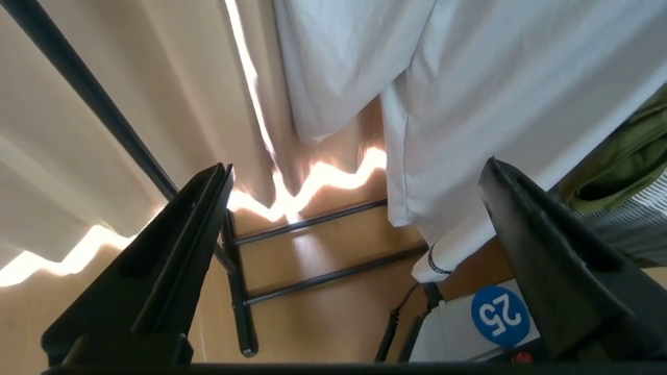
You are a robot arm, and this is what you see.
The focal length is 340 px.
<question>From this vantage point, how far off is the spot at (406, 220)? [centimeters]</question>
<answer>72.3 centimeters</answer>
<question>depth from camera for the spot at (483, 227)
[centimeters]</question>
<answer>47.7 centimeters</answer>
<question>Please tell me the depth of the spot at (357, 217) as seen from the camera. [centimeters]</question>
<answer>93.4 centimeters</answer>
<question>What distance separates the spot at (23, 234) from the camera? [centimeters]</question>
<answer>79.4 centimeters</answer>
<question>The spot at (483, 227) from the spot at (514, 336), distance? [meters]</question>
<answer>0.239 meters</answer>
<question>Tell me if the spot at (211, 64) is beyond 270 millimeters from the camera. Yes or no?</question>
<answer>yes</answer>
